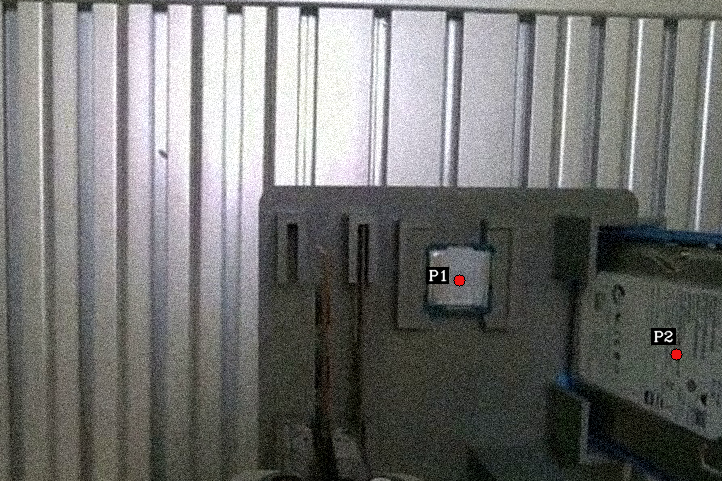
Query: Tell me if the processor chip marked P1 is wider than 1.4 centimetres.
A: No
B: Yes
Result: B
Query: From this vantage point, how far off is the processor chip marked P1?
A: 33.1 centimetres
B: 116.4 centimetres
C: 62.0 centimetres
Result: A
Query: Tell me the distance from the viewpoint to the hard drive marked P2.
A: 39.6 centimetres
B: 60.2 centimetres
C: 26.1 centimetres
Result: C
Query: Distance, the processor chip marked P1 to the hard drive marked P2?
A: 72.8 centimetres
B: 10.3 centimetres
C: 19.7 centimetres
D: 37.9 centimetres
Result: B
